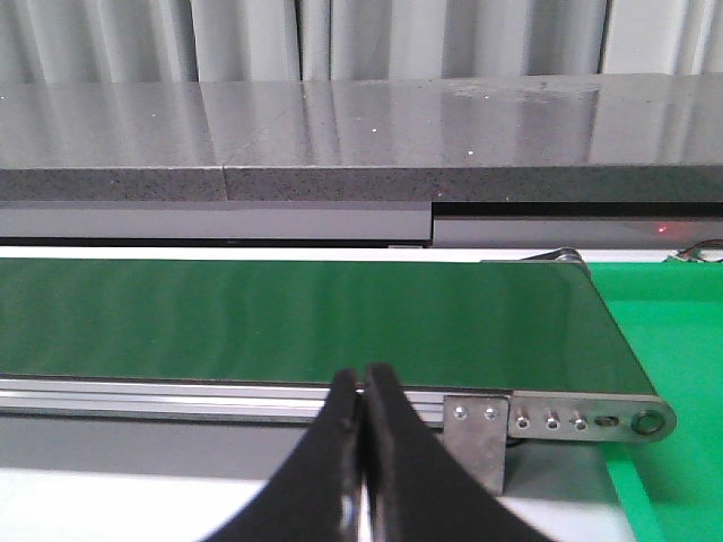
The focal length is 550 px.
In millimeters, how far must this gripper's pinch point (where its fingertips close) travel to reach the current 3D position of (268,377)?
200

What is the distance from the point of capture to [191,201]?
60.4cm

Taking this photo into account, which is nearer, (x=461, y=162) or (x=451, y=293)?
(x=451, y=293)

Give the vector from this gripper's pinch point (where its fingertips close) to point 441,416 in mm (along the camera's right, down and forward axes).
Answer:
(42, 53, 182)

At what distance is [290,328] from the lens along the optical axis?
349mm

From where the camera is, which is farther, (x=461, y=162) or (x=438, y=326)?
(x=461, y=162)

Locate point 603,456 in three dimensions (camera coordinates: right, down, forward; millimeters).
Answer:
(132, 107, 301)

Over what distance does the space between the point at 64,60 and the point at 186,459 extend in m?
1.110

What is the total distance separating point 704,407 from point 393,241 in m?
0.331

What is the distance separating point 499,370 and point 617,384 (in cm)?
5.9

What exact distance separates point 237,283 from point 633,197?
395mm

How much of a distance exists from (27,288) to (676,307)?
51.5 cm

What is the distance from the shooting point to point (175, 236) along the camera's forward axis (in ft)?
2.086

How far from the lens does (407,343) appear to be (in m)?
0.330

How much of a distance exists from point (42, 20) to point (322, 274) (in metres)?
1.055

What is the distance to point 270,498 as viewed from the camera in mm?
70

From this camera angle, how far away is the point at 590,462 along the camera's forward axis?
335 millimetres

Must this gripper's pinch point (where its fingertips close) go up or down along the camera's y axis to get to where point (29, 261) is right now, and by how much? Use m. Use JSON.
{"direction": "up", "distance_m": 0.029}

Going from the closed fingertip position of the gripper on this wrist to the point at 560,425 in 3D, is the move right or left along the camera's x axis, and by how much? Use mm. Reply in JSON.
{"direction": "right", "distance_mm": 100}

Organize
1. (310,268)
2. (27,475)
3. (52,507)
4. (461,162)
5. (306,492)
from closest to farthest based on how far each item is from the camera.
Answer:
(306,492)
(52,507)
(27,475)
(310,268)
(461,162)

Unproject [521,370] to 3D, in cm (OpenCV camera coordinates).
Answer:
(8.9, 6.1, 30.3)

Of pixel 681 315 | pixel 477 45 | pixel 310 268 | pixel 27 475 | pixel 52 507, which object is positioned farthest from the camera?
pixel 477 45

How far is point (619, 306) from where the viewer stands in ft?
1.580

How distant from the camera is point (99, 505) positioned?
1.051ft

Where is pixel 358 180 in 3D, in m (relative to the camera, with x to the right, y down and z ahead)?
(0.001, -0.080, 0.573)

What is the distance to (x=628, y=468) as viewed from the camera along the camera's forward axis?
0.955 ft

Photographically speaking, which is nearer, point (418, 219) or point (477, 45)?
point (418, 219)
